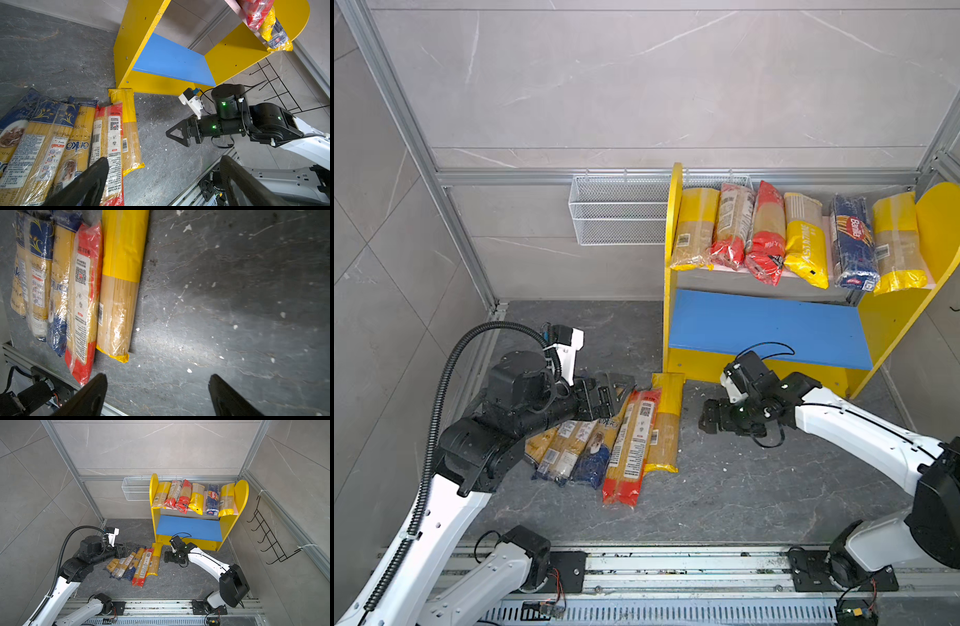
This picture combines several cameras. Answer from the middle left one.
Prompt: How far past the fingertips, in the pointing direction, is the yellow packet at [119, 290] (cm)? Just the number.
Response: 11.5

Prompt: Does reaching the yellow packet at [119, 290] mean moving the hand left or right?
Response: left

